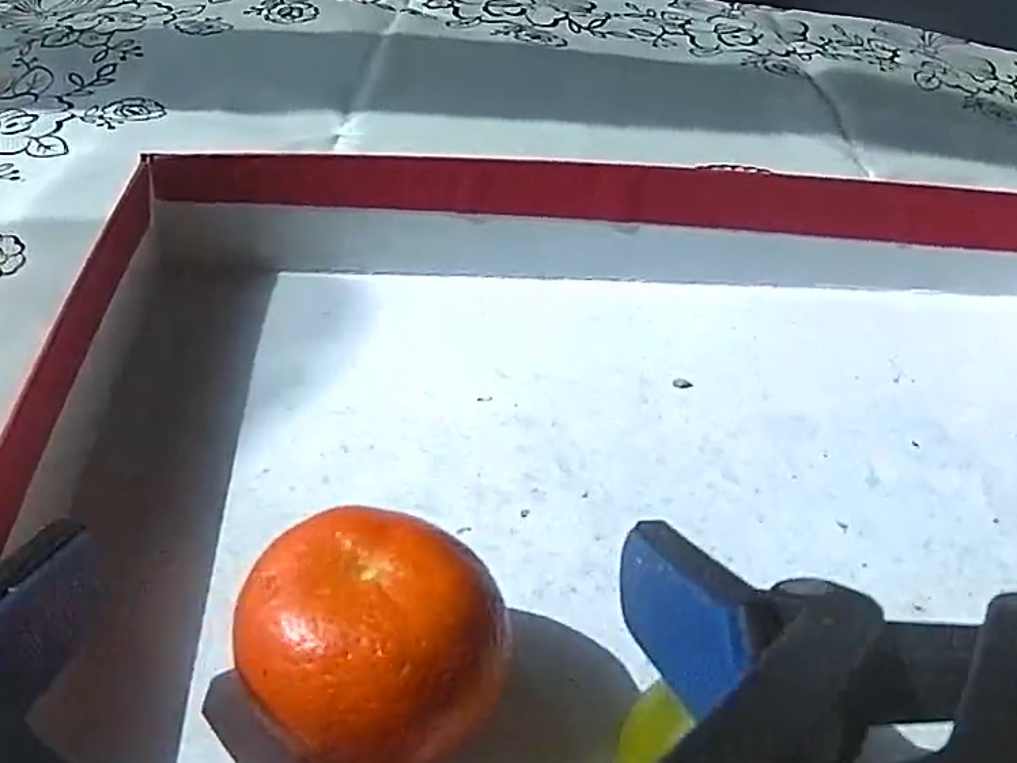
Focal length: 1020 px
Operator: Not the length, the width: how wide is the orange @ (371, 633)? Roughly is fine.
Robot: 4 centimetres
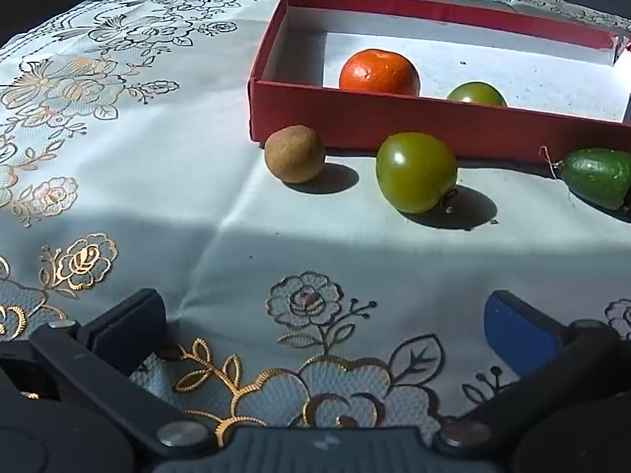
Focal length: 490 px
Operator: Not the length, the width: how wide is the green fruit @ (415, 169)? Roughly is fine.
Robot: 3 centimetres
